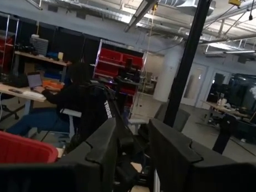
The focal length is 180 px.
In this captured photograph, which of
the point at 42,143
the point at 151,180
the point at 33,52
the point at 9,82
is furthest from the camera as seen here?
the point at 33,52

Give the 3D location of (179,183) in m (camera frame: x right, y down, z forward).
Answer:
(0.019, 0.033, 0.068)

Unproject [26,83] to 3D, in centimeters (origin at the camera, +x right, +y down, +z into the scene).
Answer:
(-122.9, -14.5, 209.8)

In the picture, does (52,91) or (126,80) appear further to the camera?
(126,80)

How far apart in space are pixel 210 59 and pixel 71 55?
13.018ft

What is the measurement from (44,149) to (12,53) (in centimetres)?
440.4

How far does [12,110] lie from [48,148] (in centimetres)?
308.5

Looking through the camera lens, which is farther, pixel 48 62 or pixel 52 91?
pixel 48 62

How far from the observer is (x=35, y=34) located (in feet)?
13.973

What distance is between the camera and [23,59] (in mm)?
4120

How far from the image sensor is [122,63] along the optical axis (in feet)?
14.470

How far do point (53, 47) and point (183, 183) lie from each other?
482.5 cm

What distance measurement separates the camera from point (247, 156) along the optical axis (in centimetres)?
397.2

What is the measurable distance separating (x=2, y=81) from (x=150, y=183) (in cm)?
206.7

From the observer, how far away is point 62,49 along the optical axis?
437.8 centimetres

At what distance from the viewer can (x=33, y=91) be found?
2.004 meters

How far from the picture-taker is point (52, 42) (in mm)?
4341

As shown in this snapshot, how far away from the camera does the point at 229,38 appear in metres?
4.747

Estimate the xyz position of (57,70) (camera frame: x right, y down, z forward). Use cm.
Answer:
(-172.4, -62.0, 431.0)

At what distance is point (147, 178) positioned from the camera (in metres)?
0.863

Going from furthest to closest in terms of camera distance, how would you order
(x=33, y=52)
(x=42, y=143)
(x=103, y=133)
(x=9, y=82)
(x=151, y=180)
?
(x=33, y=52)
(x=9, y=82)
(x=151, y=180)
(x=42, y=143)
(x=103, y=133)

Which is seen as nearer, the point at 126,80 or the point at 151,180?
the point at 151,180

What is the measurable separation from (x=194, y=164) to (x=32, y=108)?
7.867 feet
